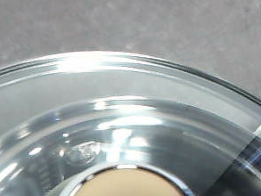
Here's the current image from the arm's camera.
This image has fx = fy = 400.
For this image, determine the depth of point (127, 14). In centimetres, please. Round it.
59 centimetres.
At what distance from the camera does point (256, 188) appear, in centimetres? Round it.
17 centimetres.
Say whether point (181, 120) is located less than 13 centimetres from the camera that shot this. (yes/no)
No.
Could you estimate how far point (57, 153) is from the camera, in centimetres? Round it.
18 centimetres.
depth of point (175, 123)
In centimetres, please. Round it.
18 centimetres.
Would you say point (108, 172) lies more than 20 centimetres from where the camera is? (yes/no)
No.
